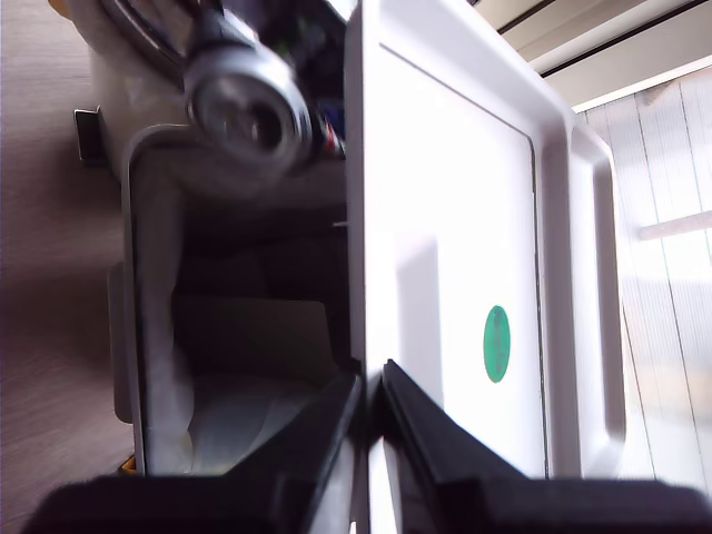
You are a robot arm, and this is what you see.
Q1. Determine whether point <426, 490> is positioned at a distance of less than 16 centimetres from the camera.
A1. yes

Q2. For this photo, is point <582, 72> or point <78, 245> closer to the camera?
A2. point <582, 72>

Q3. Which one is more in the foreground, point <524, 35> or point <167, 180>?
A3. point <167, 180>

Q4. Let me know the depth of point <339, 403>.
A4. approximately 10.3 centimetres

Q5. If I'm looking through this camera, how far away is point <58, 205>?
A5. approximately 83.2 centimetres

